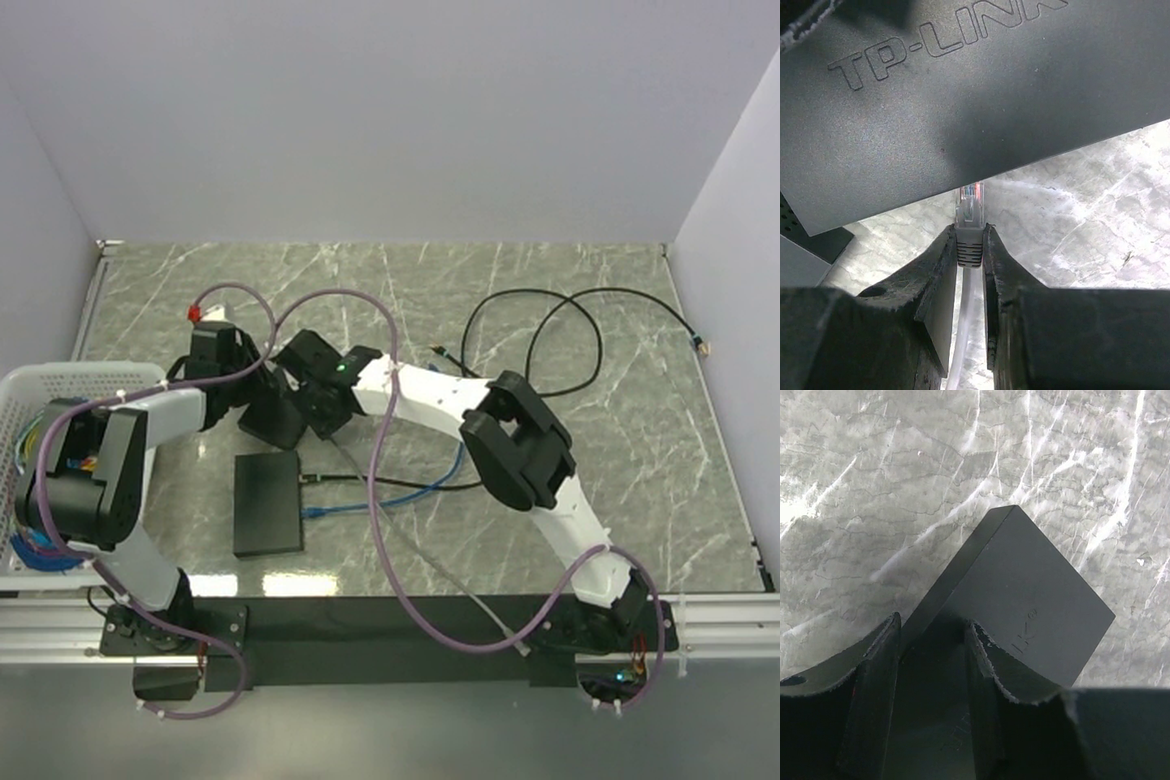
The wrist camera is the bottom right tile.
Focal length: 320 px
1. Along the gripper's forward direction, how far do the fingertips have left to the switch seen at (1027, 593)? Measure in cm. Number only.
2.0
2. gripper has to go left to reach the switch seen at (1027, 593)? Return a boolean.
False
